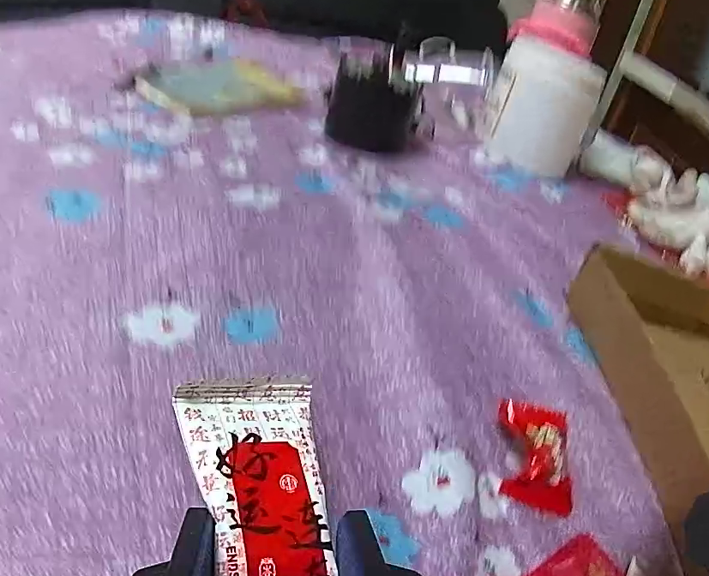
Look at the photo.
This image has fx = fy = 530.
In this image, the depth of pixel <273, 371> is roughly 179 millimeters.
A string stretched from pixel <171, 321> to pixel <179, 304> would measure 10 millimeters.
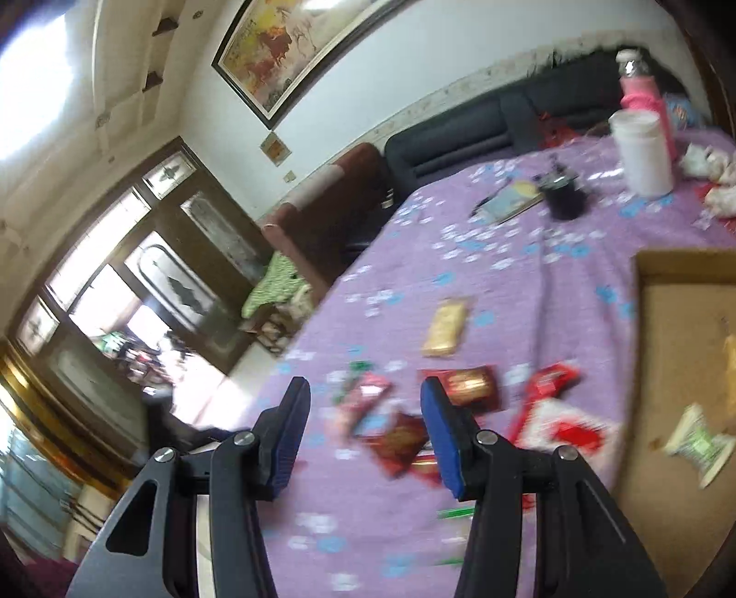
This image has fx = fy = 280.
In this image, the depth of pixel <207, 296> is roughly 2905 millimeters.
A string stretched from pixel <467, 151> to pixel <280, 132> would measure 1662 millimeters.
